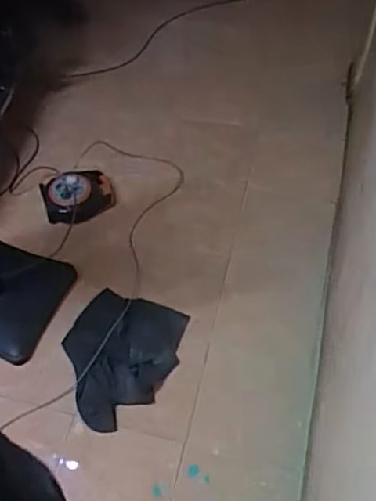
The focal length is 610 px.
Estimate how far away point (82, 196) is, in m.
1.90
